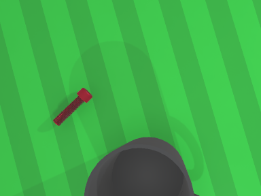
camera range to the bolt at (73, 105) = 0.35 m.
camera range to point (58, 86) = 0.37 m.
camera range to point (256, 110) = 0.34 m.
